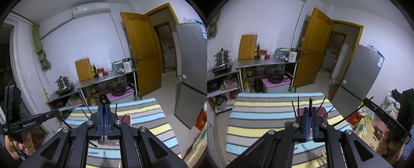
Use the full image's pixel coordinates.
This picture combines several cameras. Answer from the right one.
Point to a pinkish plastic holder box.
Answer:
(321,110)

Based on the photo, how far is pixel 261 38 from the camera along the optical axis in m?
1.03

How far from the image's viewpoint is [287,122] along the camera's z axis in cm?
39.6

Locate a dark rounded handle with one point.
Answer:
(310, 103)

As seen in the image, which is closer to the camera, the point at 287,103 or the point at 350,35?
the point at 287,103

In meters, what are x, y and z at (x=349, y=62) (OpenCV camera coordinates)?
(0.884, -0.588, 1.517)

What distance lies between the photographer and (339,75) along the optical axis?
2.97 m

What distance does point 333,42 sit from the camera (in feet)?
10.82

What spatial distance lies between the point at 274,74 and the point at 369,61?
5.394 ft

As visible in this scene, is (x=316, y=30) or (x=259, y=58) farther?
(x=316, y=30)

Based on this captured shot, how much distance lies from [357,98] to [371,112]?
2.040 feet

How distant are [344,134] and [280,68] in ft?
5.54

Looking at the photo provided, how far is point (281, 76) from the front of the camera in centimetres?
143.4

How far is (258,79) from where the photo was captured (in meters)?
1.35

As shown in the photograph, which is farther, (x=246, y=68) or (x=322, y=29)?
(x=322, y=29)

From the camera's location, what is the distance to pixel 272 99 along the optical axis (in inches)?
20.13

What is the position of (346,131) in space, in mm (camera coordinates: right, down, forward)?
(37, 42, 64)

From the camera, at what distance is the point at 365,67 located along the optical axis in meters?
0.93

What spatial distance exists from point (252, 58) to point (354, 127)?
7.309 feet
